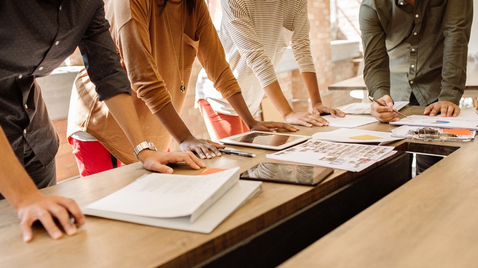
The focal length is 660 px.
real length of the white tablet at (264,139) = 0.23 metres
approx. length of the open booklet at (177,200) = 0.35 metres
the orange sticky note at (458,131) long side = 0.07 metres
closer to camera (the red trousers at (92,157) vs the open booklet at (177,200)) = the open booklet
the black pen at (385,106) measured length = 0.14 metres
